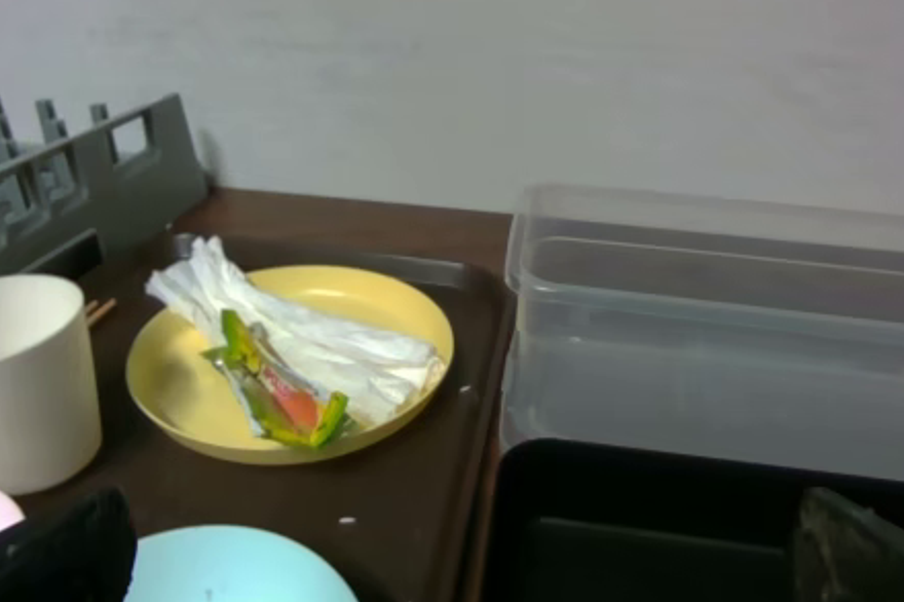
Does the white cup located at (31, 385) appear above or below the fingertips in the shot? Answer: above
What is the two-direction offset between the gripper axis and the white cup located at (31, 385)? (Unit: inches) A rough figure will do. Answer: 7 in to the left, 3 in down
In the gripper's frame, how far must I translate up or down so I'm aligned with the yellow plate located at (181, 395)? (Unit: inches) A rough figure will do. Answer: 5 in down
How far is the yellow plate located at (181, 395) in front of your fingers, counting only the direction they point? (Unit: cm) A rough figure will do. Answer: 25 cm
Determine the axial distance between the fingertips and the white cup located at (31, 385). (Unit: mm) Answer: 166 mm
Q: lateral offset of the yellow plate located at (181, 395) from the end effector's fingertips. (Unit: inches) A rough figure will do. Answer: 6 in to the left
